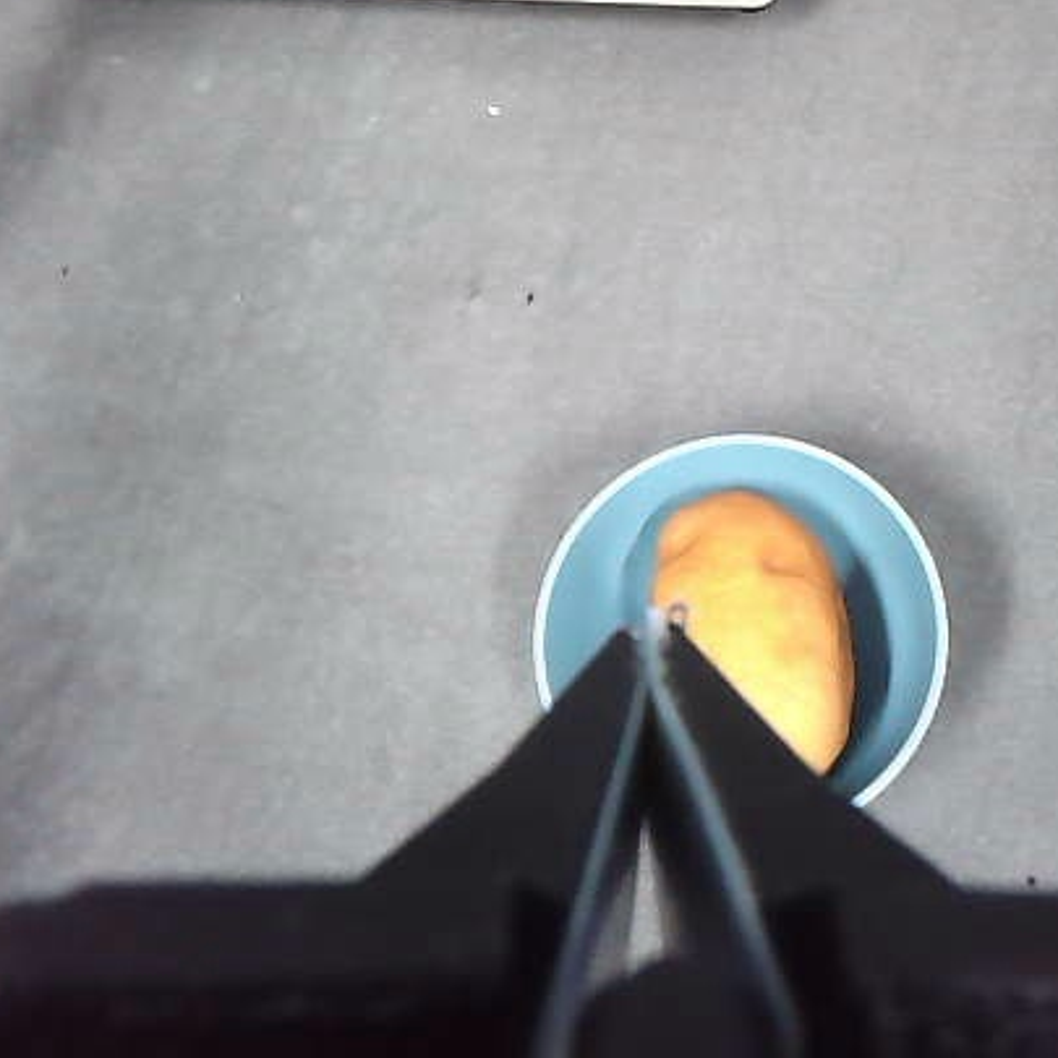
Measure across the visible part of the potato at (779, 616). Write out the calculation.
Actual span ≈ 7.6 cm
Endpoints: (678, 510), (852, 693)
Span in the image = √((852 - 678)² + (693 - 510)²) = 253 px
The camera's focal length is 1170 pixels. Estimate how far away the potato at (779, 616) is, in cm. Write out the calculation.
Distance = focal length · actual span / span in the image = 1170 · 7.6 / 253 = 35.1 cm
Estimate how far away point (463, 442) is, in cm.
44.4
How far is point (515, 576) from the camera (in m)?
0.420
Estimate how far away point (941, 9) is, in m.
0.475
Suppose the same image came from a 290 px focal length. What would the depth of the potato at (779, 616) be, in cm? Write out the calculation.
Distance = focal length · actual span / span in the image = 290 · 7.6 / 253 = 8.7 cm
